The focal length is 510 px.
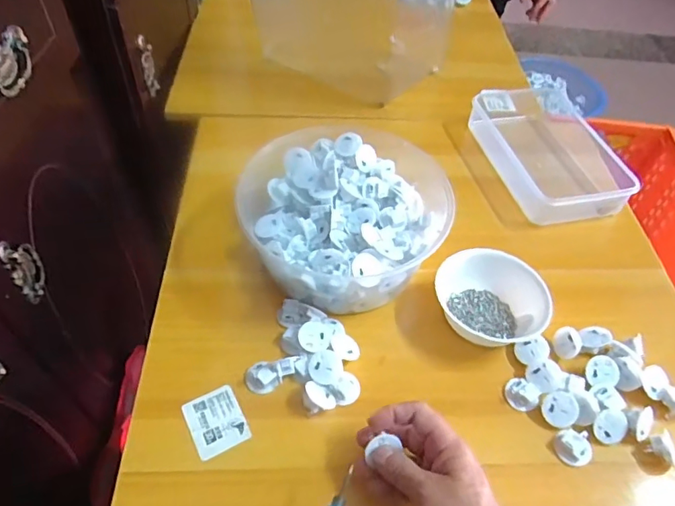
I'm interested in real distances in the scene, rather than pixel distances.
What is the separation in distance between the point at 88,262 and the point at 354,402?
1.450 ft

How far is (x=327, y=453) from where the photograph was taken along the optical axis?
460 millimetres

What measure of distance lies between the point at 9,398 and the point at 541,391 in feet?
1.806

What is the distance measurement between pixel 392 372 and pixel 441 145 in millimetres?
359

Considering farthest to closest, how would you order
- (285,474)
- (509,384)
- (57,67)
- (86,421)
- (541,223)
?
1. (86,421)
2. (541,223)
3. (57,67)
4. (509,384)
5. (285,474)

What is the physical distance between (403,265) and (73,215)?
438mm

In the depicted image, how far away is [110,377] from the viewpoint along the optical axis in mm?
778

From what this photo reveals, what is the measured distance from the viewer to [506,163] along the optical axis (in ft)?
2.212

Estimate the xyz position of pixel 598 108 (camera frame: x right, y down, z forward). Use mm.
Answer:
(627, -349, 1231)

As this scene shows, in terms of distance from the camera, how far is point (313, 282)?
1.669 ft

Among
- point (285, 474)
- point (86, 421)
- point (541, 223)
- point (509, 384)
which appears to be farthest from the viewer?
point (86, 421)

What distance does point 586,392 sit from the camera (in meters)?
0.493

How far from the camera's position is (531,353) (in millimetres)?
522

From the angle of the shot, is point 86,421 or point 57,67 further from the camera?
point 86,421

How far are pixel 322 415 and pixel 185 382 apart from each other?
5.52 inches

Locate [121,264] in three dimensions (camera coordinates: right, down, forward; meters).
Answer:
(-0.342, 0.018, 0.805)

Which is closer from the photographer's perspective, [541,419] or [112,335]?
[541,419]

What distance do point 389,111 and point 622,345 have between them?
0.474 metres

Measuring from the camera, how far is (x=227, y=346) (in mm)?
532

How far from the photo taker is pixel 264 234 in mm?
561

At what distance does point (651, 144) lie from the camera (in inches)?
43.24

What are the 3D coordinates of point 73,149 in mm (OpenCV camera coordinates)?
(-331, -130, 635)

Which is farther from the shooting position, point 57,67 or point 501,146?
point 501,146
